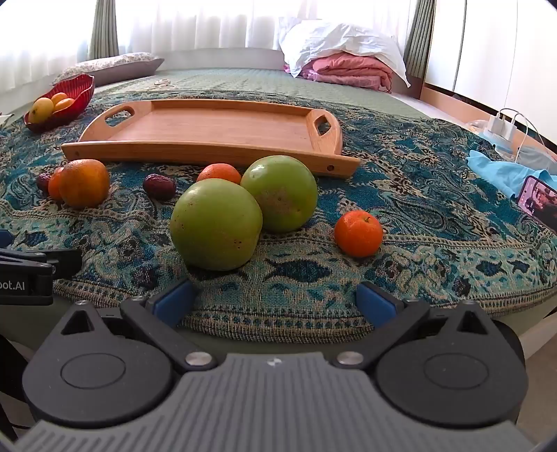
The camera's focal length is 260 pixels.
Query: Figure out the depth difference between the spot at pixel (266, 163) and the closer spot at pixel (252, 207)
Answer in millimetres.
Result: ~36 millimeters
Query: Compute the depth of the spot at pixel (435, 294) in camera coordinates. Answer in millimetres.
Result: ~146 millimeters
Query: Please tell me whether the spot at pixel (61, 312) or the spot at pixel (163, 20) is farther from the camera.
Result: the spot at pixel (163, 20)
